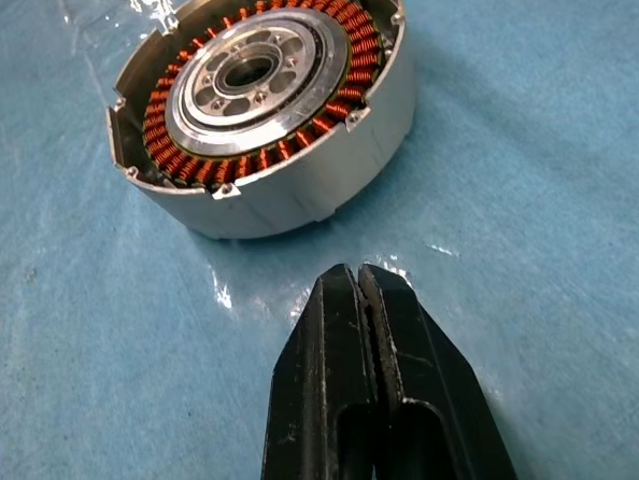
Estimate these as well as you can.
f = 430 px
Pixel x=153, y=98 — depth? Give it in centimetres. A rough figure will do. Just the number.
14

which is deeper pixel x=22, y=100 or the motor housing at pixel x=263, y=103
pixel x=22, y=100

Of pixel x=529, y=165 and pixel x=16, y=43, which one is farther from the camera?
pixel x=16, y=43

